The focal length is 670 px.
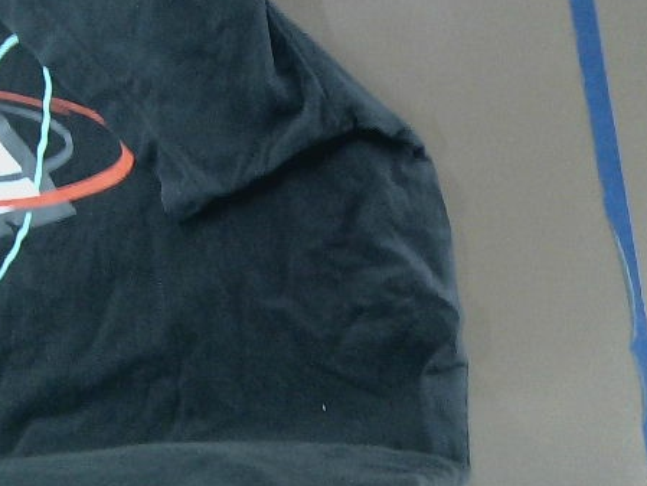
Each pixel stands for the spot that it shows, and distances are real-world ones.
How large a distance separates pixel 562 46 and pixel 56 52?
26.0 centimetres

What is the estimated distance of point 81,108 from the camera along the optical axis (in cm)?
36.9

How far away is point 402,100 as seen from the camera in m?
0.321

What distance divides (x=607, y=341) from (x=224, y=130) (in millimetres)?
215

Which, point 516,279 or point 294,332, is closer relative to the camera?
point 516,279

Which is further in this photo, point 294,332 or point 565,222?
point 294,332

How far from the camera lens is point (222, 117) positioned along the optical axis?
0.344m

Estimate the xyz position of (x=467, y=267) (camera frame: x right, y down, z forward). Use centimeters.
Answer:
(7.1, 1.2, 33.0)

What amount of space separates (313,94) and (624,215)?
0.506ft

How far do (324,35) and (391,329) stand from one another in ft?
0.488

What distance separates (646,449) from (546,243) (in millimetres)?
113

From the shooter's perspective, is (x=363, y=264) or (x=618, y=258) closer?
(x=618, y=258)

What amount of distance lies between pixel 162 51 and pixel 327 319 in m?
0.164

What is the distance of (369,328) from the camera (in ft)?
1.118

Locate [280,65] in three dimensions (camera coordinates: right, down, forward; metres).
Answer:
(-0.021, -0.087, 0.329)

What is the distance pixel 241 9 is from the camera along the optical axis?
1.083ft

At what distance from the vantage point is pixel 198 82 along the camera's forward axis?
34.5 cm

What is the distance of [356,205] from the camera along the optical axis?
1.102 ft

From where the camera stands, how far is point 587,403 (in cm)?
33.0

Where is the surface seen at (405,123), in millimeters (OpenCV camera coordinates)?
(39, -57, 322)

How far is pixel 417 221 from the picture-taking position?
0.329 metres

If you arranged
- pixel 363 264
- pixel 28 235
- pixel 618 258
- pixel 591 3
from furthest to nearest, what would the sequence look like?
pixel 28 235 → pixel 363 264 → pixel 618 258 → pixel 591 3

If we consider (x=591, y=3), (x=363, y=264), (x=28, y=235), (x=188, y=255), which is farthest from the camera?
(x=28, y=235)
